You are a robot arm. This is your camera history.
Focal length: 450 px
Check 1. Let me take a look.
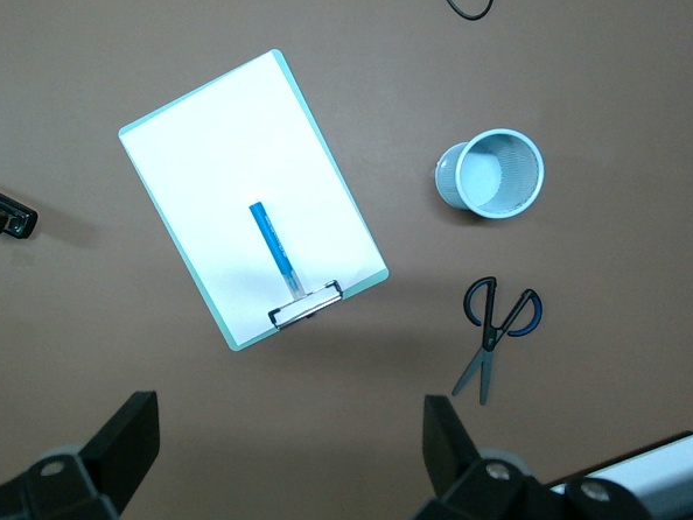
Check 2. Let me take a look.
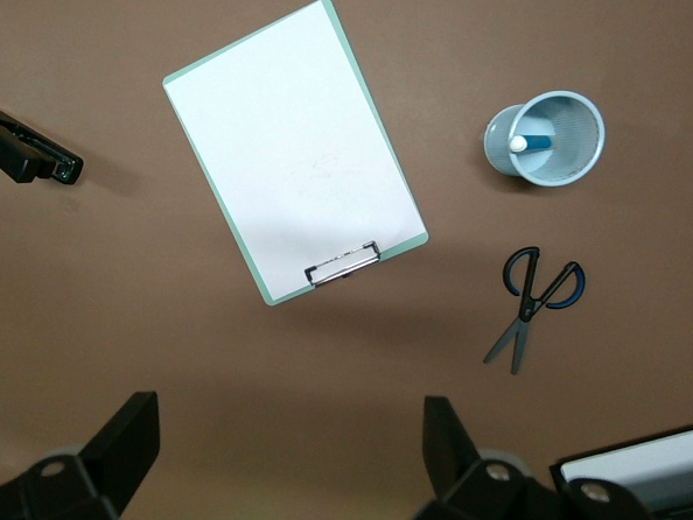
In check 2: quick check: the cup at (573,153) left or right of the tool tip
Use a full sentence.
Horizontally, the cup at (573,153) is offset from the gripper to the right.
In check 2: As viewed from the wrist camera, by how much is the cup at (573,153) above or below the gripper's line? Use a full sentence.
Relative to where the jaws point in the wrist view, the cup at (573,153) is 0.117 metres up.
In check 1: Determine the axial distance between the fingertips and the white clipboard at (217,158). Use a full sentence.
The approach-axis offset between the TCP and the white clipboard at (217,158) is 0.403 metres.
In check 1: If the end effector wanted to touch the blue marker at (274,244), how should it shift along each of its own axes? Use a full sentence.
My fingers reach the blue marker at (274,244) once I move 0.046 metres to the left, 0.013 metres up and 0.384 metres forward.
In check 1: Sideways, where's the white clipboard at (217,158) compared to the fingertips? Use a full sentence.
The left-right offset of the white clipboard at (217,158) with respect to the end effector is 0.116 metres to the left.
